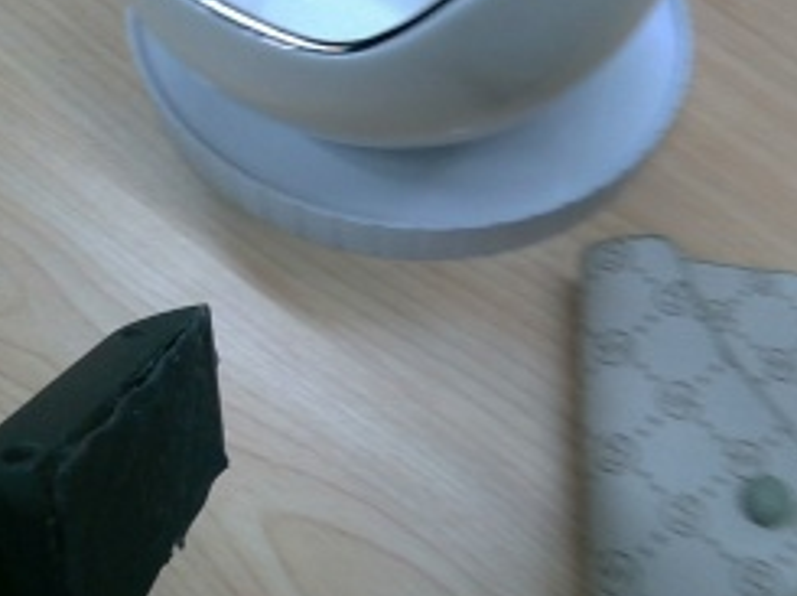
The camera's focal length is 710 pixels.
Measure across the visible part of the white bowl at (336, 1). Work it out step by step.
Physical size: about 9.8 cm
Edge pixels: (148, 24), (635, 24)
Size in the image = 635 - 148 = 487 px
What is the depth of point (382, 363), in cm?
17.6
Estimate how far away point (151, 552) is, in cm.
7.5
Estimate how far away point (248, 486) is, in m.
0.16
